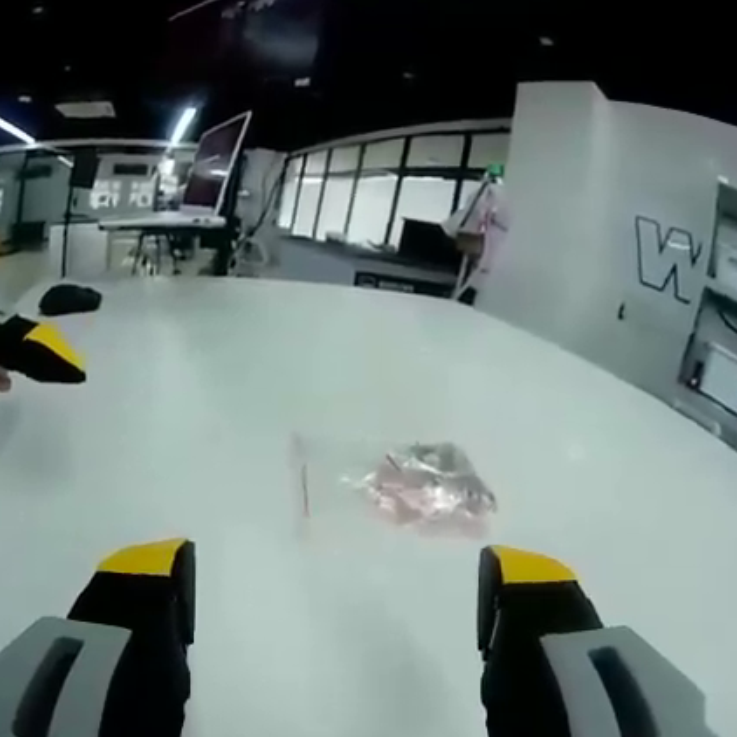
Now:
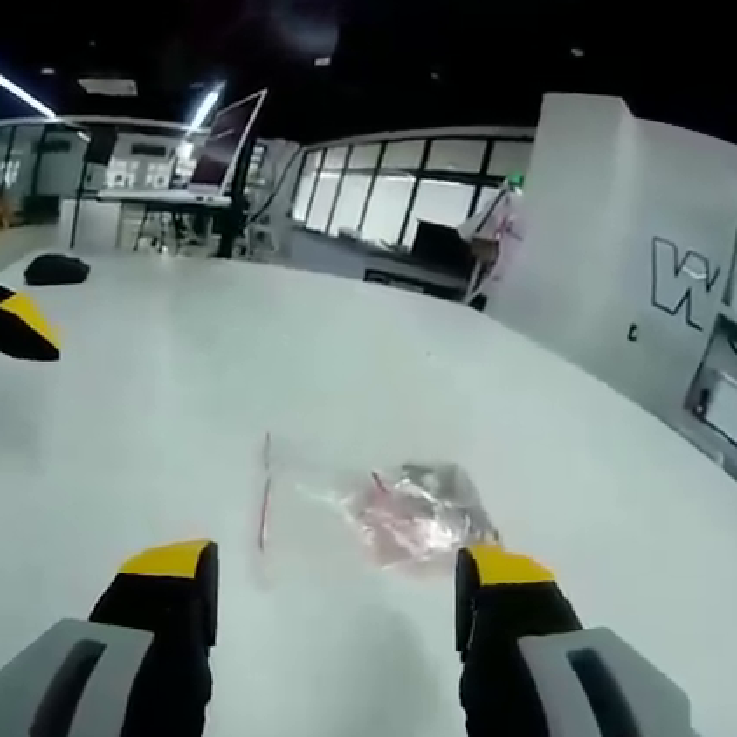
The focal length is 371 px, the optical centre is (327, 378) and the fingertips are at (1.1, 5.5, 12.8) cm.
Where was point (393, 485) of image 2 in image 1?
[402, 464]
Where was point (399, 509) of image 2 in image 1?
[409, 481]
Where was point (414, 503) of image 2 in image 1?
[421, 476]
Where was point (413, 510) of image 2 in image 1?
[420, 481]
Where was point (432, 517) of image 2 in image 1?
[436, 486]
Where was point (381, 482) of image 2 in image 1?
[394, 462]
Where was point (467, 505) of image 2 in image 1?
[465, 474]
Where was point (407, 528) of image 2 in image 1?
[417, 495]
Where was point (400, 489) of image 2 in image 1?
[409, 466]
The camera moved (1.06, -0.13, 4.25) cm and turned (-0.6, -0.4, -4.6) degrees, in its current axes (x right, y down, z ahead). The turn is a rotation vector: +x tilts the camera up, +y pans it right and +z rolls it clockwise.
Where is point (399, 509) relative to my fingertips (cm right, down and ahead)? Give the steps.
Same point in image 1: (409, 481)
Lens distortion: small
Without the rotation = (409, 481) rotated by (0.6, 0.4, 4.6) degrees = (403, 483)
Disparity in y = 483 - 509 = -26 px
Pixels from centre = 483 - 378 = 105 px
Depth = (focal length * move down - pixels from centre * move ahead) / disparity = (371 * (-0.13) - 105 * 4.25) / (-26) = (-48.23 - 446.25) / (-26) = -494.48 / (-26) = 19.0 cm
Right of the camera ≈ 3.9 cm
Down from the camera ≈ 7.1 cm
From the fingertips = (right, down, depth) - fingertips = (3.9, 7.1, 19.0) - (1.1, 5.5, 12.8) = (2.8, 1.6, 6.2) cm
Would closing now pinch that exact spot? no
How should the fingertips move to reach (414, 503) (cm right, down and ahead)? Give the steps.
Same point in image 1: (421, 476)
Lens distortion: too large to triangulate
Estimated depth ≈ 18.4 cm
Right of the camera ≈ 4.6 cm
Down from the camera ≈ 6.6 cm
From the fingertips = (right, down, depth) - fingertips = (4.6, 6.6, 18.4) - (1.1, 5.5, 12.8) = (3.5, 1.1, 5.6) cm
Would closing now pinch that exact spot? no
